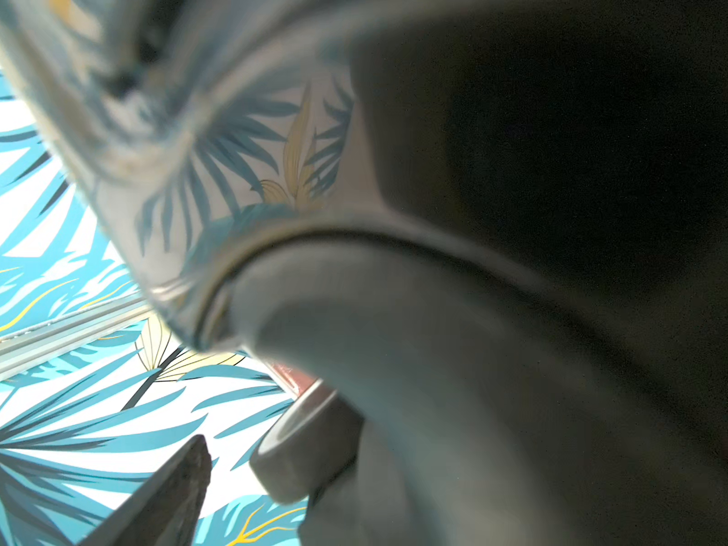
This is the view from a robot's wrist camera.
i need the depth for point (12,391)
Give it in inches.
13.9 inches
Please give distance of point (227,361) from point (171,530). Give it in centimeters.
46.9 centimeters
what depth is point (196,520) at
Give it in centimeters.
8.4 centimeters
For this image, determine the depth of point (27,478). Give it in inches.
12.0 inches
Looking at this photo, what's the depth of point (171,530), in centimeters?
7.4 centimeters
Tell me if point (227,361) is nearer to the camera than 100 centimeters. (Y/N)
Y
